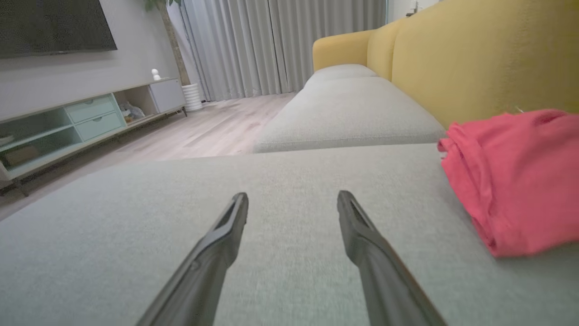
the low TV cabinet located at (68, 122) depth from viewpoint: 1638 mm.
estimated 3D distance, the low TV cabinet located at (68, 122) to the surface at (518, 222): 2440 mm.
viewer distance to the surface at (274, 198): 286 mm.
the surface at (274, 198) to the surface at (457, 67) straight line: 663 mm.
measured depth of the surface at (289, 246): 216 mm.
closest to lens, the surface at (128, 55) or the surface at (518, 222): The surface at (518, 222).
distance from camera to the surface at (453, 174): 227 mm.
